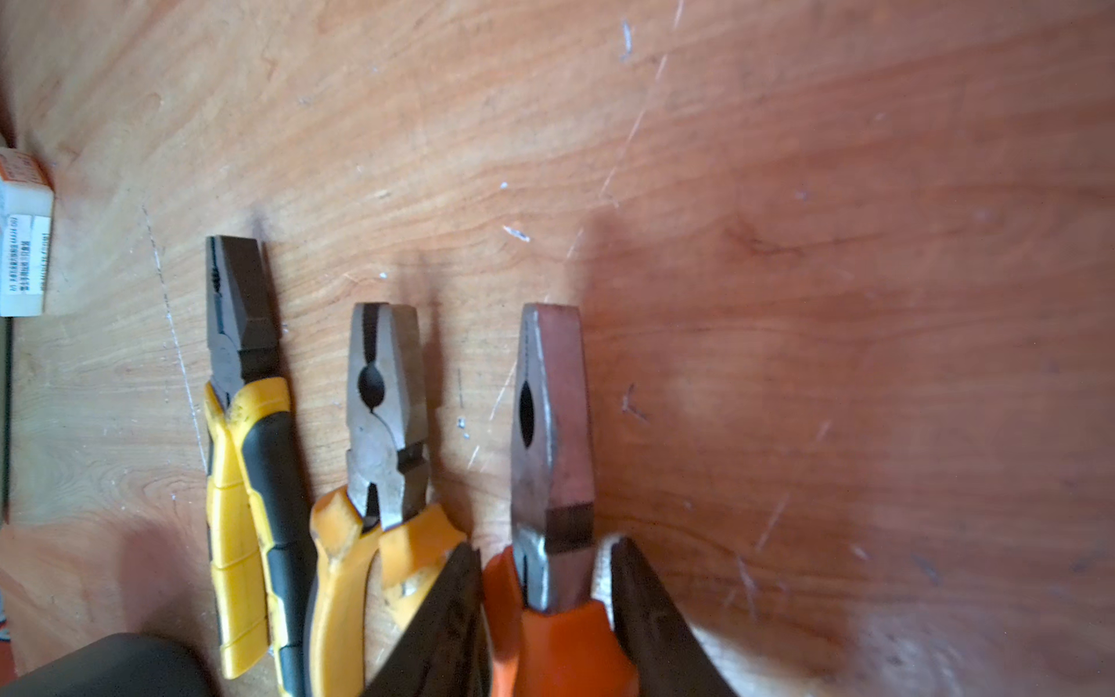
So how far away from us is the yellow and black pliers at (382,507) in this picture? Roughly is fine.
approx. 11 centimetres
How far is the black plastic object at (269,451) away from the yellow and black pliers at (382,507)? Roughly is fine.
approx. 6 centimetres
